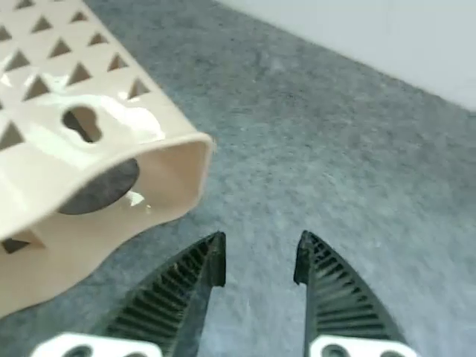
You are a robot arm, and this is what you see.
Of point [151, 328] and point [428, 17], point [151, 328] is higher.
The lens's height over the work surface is 17.6 cm.
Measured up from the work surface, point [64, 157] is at 7.4 cm.
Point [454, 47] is 4.1 cm above the work surface.
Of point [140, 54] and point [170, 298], point [140, 54] is lower.
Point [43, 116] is 7.3 cm above the work surface.
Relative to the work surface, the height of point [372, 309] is 9.4 cm.
